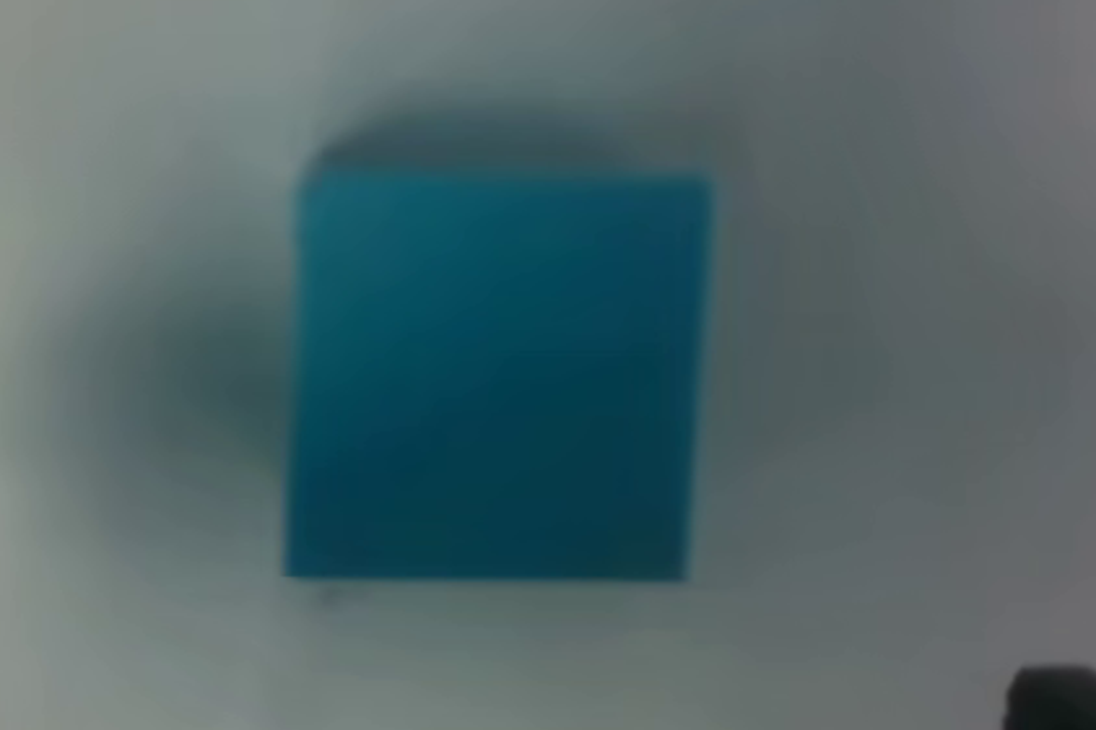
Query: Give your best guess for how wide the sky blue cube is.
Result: approximately 3.8 centimeters
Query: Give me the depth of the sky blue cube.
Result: approximately 14.9 centimeters
